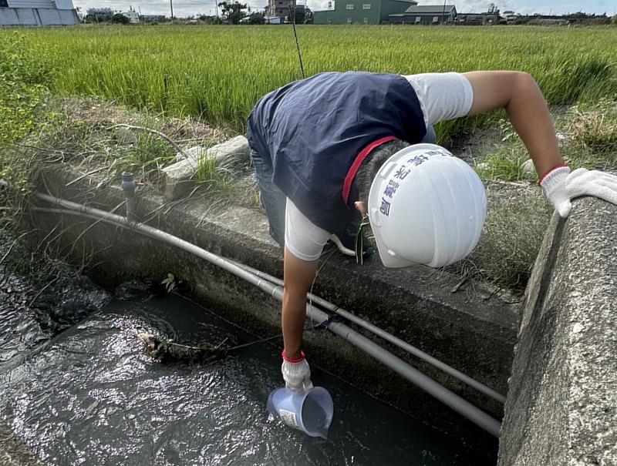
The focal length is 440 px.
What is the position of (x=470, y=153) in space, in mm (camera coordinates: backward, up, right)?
(-3029, 547, 1118)

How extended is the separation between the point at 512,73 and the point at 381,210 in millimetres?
773

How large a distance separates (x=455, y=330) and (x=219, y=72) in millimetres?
3482

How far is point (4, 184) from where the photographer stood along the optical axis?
2732mm

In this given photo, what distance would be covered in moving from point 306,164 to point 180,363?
1.31 metres

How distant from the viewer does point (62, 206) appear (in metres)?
2.70

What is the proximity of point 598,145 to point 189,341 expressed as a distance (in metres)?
2.61

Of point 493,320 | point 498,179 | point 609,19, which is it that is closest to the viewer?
point 493,320

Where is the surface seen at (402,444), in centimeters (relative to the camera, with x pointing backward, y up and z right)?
(-176, -84, 38)

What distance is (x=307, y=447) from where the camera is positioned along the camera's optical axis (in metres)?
1.72

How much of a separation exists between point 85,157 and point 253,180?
1.14 meters

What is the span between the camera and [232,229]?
2.12 meters

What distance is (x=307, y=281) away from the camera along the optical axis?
57.9 inches

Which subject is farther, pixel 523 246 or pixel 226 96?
pixel 226 96

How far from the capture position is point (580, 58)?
16.1ft

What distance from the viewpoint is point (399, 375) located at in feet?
5.81

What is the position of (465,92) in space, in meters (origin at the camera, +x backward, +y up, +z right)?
(-1.41, 0.45, 0.50)

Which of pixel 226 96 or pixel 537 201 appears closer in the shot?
pixel 537 201

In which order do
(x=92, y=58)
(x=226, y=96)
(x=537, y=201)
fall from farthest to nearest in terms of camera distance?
(x=92, y=58), (x=226, y=96), (x=537, y=201)

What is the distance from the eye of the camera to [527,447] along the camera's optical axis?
2.82 ft

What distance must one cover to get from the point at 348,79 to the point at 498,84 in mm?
499

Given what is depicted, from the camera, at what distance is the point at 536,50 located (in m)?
6.47
